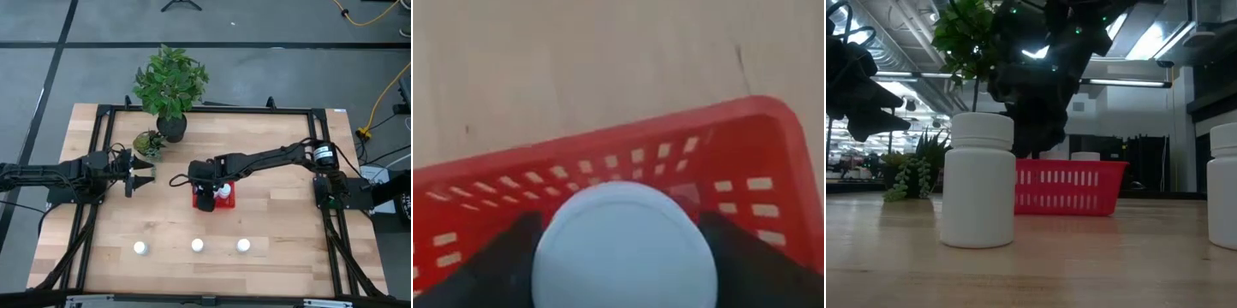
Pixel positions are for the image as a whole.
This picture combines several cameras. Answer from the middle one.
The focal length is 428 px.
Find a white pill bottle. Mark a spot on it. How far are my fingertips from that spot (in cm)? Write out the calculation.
Where the fingertips would meet: pixel (614, 246), depth ~ 10.9 cm
White pill bottle: pixel (625, 280), depth ~ 6.9 cm
Forward = object depth - fingertip depth = 6.9 - 10.9 = -4.0 cm
Right of the fingertips ~ -0.2 cm
Down from the fingertips ~ -0.1 cm
Distance = sqrt(forward**2 + right**2 + down**2) = sqrt((-4.0)**2 + (-0.2)**2 + (-0.1)**2) = 4.0 cm
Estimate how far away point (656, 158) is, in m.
0.106
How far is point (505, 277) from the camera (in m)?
0.074
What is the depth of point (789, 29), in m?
0.144
